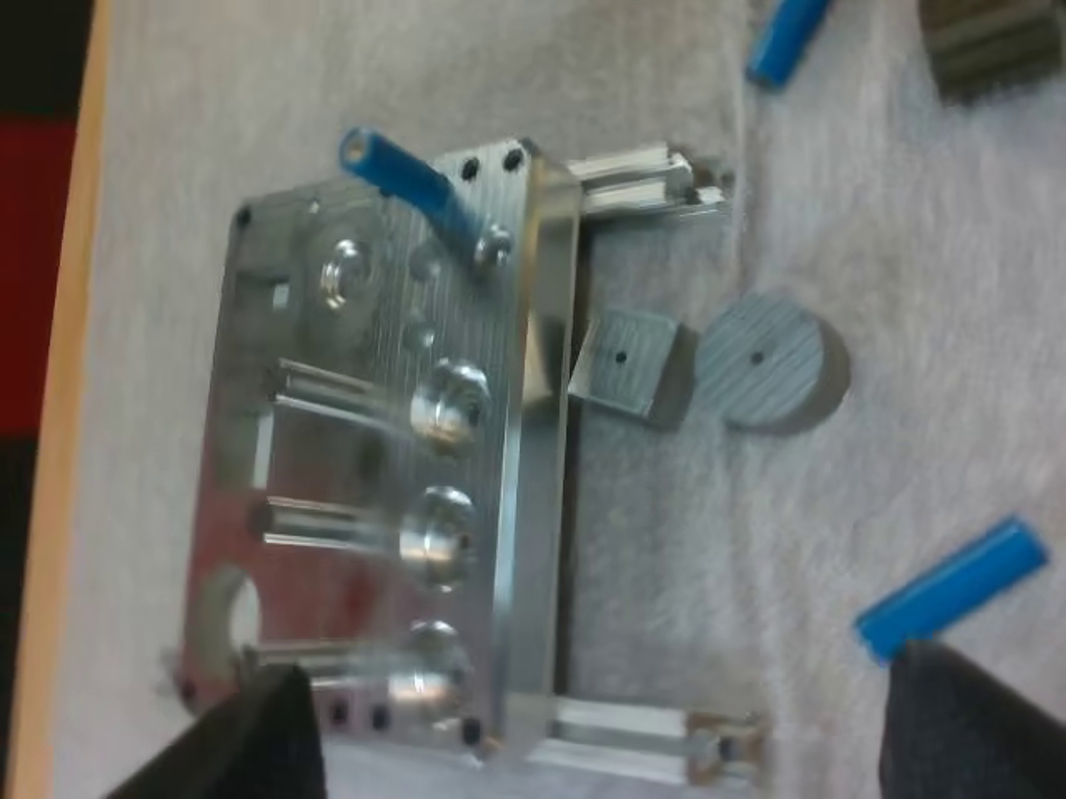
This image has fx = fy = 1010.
If a box is put right beside the fixture on its right-hand side in the picture, is it horizontally closer to the loose blue cylinder at (x=966, y=586) than the fixture is? Answer: Yes
Loading items starting from the right side of the image, is the loose blue cylinder at (x=966, y=586) loaded before or after the fixture? Answer: Before
